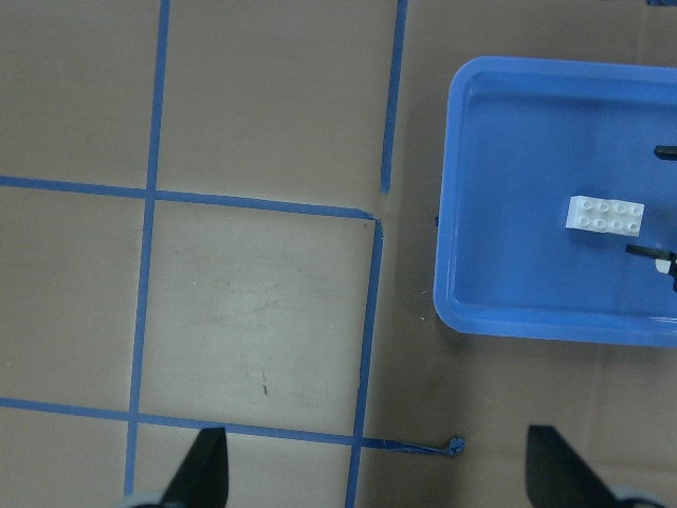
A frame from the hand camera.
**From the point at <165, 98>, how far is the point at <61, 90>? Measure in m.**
Close to 0.110 meters.

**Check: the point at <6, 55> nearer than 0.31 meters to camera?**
No

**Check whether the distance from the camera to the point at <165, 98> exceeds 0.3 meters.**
Yes

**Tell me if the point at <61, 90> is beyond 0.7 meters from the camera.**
No

